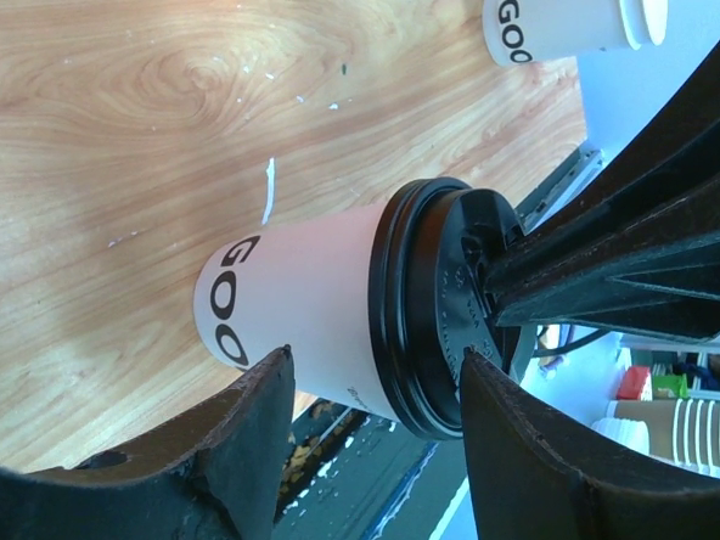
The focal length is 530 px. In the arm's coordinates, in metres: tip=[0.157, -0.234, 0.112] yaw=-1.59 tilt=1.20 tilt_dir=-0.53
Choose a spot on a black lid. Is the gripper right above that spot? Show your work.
Black lid: at (449, 224)
Going straight down, the gripper lands at: (376, 358)
Offset right in the image ≈ 0.016 m
Offset up in the image ≈ 0.039 m
Image right, in the arm's axes = (cos(yaw), sin(yaw)) = (cos(-1.59), sin(-1.59)) = (-0.019, -1.000)
Image up, in the arm's axes = (-sin(yaw), cos(yaw)) = (1.000, -0.019)
Move = offset right · image right + offset up · image up = 0.016 · (-0.019, -1.000) + 0.039 · (1.000, -0.019) = (0.039, -0.017) m
Target = tip + move = (0.157, -0.234) + (0.039, -0.017) = (0.196, -0.251) m
Distance to move = √(0.039² + (-0.017)²) = 0.043 m
Lined up (within 0.02 m)? 0.043 ≥ 0.02, so no
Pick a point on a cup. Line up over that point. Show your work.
Cup: at (348, 285)
Going straight down, the gripper lands at: (376, 358)
Offset right in the image ≈ -0.001 m
Offset up in the image ≈ 0.021 m
Image right, in the arm's axes = (cos(yaw), sin(yaw)) = (cos(-1.59), sin(-1.59)) = (-0.019, -1.000)
Image up, in the arm's axes = (-sin(yaw), cos(yaw)) = (1.000, -0.019)
Move = offset right · image right + offset up · image up = -0.001 · (-0.019, -1.000) + 0.021 · (1.000, -0.019) = (0.021, 0.001) m
Target = tip + move = (0.157, -0.234) + (0.021, 0.001) = (0.178, -0.233) m
Distance to move = √(0.021² + 0.001²) = 0.021 m
Already lined up (within 0.02 m)? 0.021 ≥ 0.02, so no
